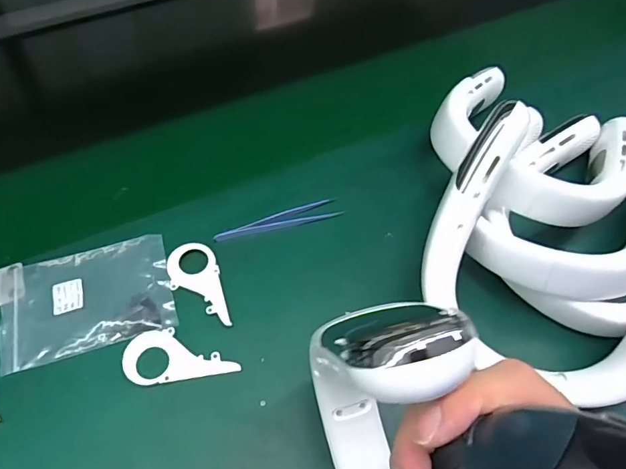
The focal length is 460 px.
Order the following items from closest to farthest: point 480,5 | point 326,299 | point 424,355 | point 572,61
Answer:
point 424,355
point 326,299
point 572,61
point 480,5

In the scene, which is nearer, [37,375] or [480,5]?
[37,375]

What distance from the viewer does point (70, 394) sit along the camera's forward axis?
363mm

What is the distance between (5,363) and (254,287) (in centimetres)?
21.9

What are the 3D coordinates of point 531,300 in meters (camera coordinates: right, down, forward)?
(0.192, 0.059, 0.415)

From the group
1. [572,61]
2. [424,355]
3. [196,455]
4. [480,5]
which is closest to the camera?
[424,355]

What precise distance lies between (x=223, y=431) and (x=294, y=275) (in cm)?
15.0

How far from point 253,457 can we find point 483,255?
24.8cm

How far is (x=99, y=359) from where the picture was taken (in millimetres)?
376

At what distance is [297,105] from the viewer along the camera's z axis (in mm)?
773

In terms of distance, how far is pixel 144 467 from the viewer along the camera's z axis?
0.34 meters

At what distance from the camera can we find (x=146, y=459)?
1.113 feet

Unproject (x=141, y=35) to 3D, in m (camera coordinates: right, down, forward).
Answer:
(-0.469, -0.543, 1.245)

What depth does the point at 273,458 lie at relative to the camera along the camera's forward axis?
35.0cm

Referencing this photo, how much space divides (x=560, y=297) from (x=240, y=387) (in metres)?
0.27

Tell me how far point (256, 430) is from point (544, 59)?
640 millimetres

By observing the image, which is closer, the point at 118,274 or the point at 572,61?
the point at 118,274

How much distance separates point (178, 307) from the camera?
40.9cm

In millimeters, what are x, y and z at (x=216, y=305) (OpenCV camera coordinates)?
(-87, 64, 407)

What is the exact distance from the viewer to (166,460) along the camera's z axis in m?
0.34

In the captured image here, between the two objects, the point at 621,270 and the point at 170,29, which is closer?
the point at 621,270

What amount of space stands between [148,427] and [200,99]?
1.19 m

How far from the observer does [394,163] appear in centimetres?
52.6
